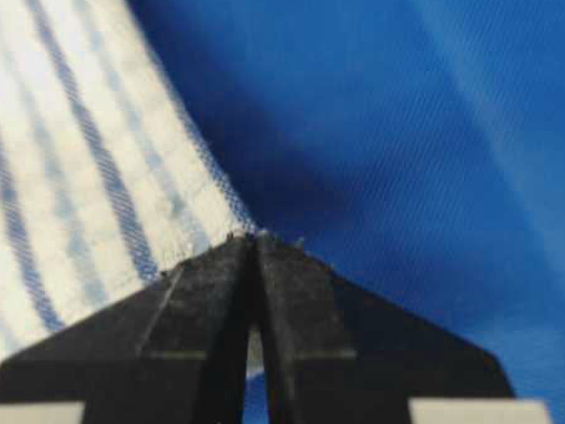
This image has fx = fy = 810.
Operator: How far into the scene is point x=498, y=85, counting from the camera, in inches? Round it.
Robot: I'd estimate 9 in.
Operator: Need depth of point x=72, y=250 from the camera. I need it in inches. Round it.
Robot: Point x=72, y=250 sits about 8 in away.
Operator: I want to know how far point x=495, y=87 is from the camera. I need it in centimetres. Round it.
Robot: It's about 23 cm away.
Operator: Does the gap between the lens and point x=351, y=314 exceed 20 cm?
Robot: no
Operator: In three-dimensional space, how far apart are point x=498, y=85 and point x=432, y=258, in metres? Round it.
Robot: That's roughly 0.05 m.
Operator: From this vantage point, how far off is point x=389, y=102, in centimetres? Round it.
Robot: Roughly 23 cm.
